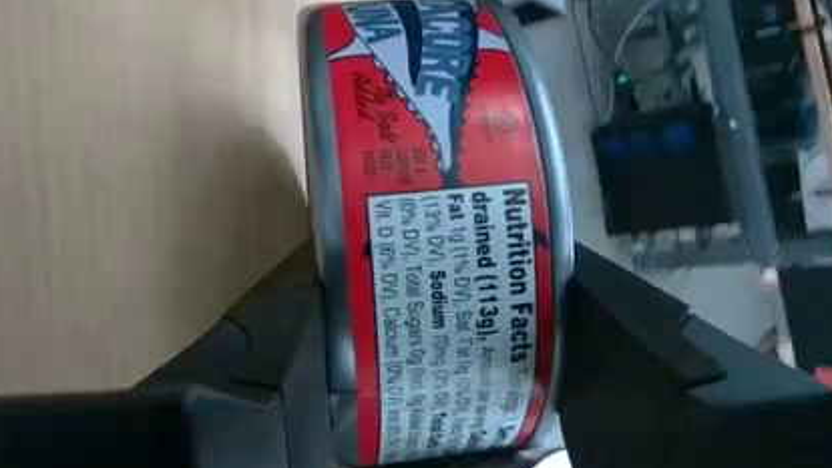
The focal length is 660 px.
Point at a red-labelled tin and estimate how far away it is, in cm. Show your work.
Location: (433, 231)
Endpoints: (316, 238), (568, 212)
Size in the image = sqrt((568 - 316)^2 + (238 - 212)^2) = 253 px
Physical size: about 3.3 cm
Distance from the camera = focal length * physical size / size in the image = 660 * 3.3 / 253 = 8.6 cm
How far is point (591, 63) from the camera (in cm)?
305.0
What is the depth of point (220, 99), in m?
0.15
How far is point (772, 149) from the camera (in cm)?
285.2
